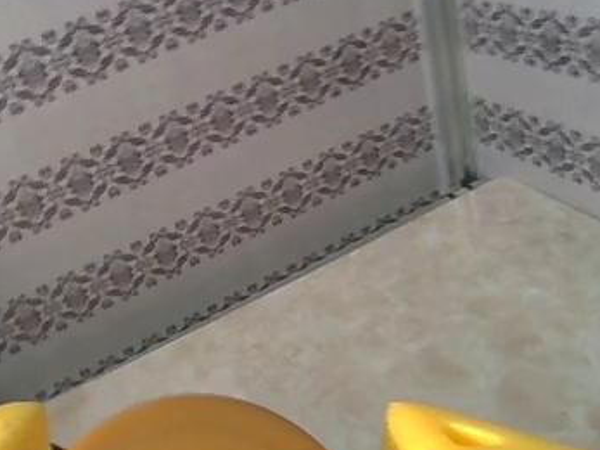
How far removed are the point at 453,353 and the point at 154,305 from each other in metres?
0.364

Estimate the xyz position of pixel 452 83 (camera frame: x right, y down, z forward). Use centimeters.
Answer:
(19.5, -18.4, 90.2)

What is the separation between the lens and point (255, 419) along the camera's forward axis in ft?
0.285

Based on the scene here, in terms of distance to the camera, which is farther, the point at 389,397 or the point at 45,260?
the point at 45,260

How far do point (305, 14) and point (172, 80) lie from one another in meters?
0.176

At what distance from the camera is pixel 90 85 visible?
0.693 metres

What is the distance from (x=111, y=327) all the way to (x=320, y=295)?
260mm

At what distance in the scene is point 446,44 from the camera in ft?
2.860

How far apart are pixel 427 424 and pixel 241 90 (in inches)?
28.59

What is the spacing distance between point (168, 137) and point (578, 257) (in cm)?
46.4

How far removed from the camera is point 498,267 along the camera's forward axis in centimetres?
78.4

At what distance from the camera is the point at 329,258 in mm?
941

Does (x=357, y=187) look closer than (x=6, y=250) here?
No

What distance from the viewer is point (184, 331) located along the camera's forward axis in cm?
87.2

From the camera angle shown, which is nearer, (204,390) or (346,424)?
(346,424)

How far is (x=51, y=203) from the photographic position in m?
0.726

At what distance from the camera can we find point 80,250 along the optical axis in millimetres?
766

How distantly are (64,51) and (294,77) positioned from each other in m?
0.275

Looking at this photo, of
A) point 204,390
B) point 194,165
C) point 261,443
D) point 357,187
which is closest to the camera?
point 261,443

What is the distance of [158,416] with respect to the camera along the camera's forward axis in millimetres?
84

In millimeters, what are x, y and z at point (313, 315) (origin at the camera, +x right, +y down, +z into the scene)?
(13, 101, 782)

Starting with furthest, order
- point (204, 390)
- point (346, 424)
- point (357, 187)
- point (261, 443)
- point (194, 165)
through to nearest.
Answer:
point (357, 187) → point (194, 165) → point (204, 390) → point (346, 424) → point (261, 443)

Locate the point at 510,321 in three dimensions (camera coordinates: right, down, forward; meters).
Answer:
(0.207, 0.094, 0.715)
